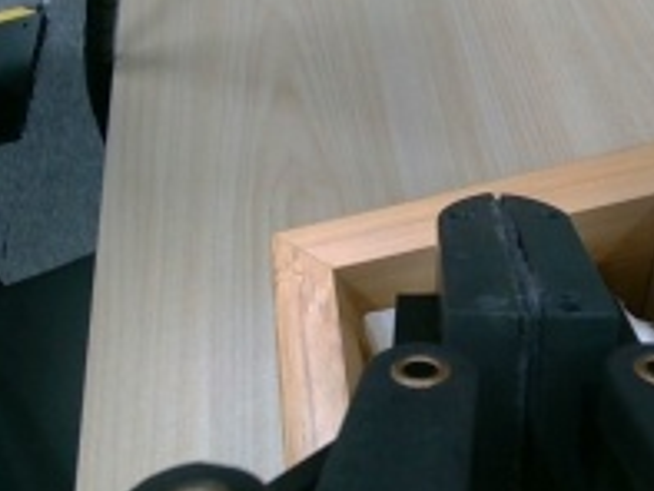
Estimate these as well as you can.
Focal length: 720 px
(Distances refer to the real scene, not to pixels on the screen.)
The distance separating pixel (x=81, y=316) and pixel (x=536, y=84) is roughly 8.0 inches.
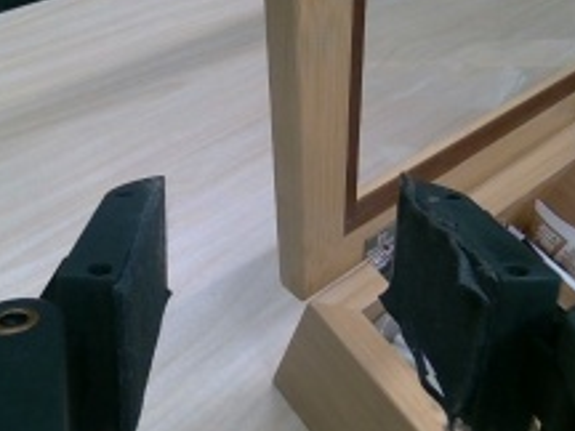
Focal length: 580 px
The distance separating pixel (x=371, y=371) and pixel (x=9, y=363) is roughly 5.2 inches.
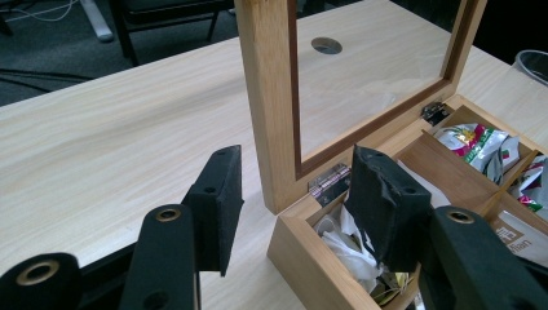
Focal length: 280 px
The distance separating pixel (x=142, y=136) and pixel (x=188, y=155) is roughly 2.2 inches.
